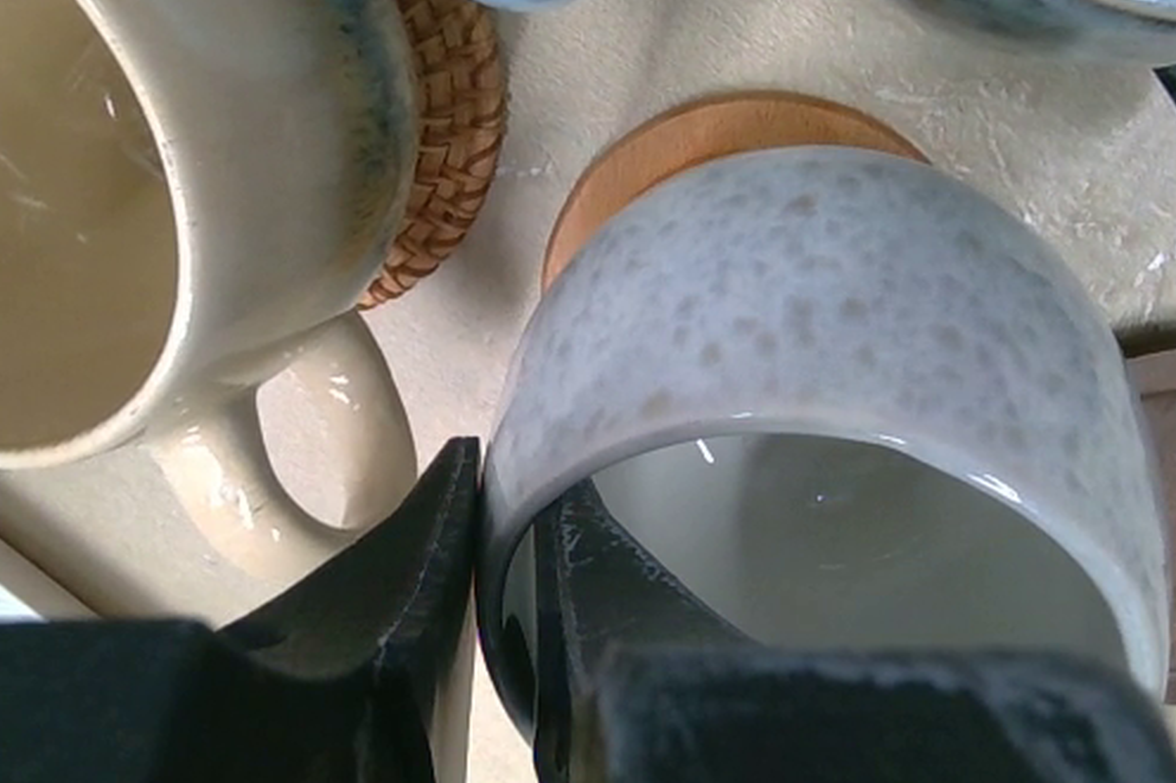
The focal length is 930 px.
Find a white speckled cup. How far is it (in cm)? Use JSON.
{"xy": [845, 397], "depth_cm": 9.4}
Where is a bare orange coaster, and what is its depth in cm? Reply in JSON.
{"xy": [712, 126], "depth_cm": 18.0}
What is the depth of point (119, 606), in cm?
27.2
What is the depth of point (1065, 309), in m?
0.11
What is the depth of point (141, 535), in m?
0.26
